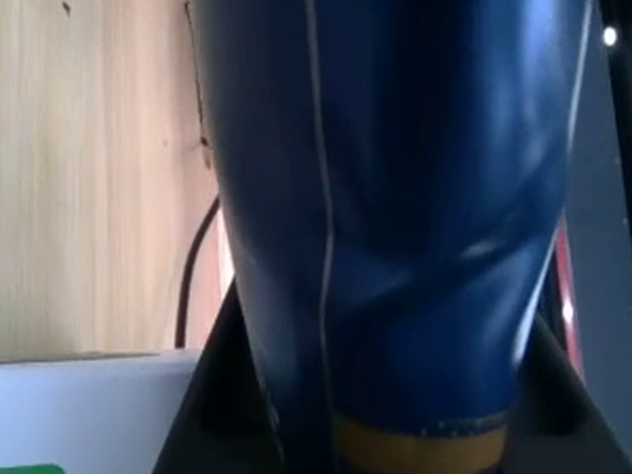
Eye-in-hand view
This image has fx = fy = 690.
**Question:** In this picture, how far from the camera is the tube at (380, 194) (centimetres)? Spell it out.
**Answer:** Five centimetres

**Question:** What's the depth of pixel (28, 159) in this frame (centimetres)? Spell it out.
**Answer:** Eighteen centimetres

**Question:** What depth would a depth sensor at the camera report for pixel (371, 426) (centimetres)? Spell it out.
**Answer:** Six centimetres

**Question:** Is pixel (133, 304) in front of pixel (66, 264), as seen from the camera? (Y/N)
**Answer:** N

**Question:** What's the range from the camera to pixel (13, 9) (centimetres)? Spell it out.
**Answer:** Eighteen centimetres

